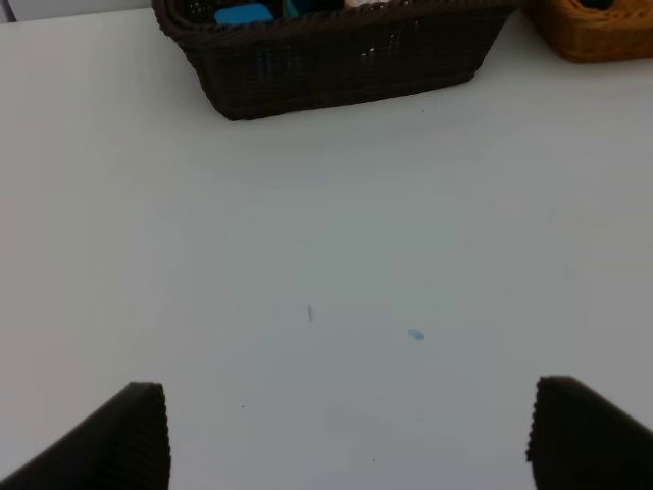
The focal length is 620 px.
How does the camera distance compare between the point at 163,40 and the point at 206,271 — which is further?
the point at 163,40

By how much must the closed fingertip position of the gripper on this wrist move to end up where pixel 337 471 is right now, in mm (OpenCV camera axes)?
(-1, 94, 225)

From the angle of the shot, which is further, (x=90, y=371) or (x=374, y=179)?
(x=374, y=179)

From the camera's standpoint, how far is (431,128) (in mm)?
542

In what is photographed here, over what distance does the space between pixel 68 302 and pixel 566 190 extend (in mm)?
380

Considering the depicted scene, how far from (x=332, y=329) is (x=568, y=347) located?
15.3 centimetres

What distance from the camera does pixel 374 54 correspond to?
19.97 inches

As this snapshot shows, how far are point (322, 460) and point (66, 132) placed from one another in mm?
356

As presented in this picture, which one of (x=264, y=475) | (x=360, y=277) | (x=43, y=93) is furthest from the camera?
(x=43, y=93)

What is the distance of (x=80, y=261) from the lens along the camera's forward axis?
440mm

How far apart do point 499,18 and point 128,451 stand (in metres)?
0.492

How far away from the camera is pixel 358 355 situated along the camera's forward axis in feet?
1.297

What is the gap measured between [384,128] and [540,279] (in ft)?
0.631

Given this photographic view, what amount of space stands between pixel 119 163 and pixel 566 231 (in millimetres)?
354

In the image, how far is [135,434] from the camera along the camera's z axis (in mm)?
100

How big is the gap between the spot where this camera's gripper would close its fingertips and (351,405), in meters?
0.258

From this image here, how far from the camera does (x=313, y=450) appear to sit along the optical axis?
356 mm

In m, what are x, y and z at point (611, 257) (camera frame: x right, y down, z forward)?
(0.202, 0.006, 0.451)

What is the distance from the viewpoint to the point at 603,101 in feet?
1.870

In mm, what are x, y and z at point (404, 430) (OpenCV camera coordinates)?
(42, 106, 364)

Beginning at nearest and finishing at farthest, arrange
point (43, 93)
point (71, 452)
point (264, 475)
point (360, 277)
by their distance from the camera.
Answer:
point (71, 452) → point (264, 475) → point (360, 277) → point (43, 93)

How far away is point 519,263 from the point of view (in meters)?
0.446

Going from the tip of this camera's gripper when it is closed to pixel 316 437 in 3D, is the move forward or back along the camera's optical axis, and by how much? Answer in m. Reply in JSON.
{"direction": "forward", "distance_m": 0.237}

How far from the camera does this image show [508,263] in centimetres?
44.6

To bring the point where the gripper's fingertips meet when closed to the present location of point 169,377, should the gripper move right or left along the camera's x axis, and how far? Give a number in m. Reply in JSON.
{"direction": "left", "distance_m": 0.104}

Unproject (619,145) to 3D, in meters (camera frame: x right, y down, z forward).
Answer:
(0.244, -0.088, 0.531)

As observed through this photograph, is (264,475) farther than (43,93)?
No
